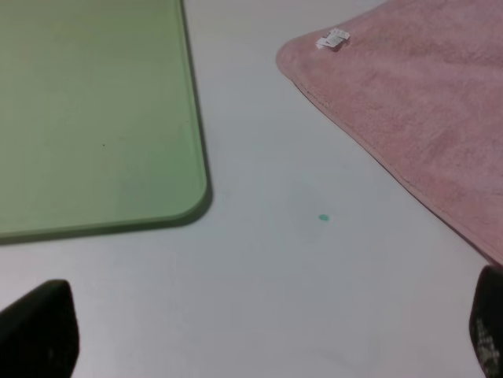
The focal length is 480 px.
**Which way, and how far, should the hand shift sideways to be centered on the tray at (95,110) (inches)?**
5.7 inches left to line up with the tray at (95,110).

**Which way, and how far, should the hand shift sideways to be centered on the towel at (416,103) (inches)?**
6.0 inches right to line up with the towel at (416,103).

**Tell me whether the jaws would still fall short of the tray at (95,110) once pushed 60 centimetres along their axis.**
no

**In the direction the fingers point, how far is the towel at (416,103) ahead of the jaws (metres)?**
That'd be 0.353 metres.

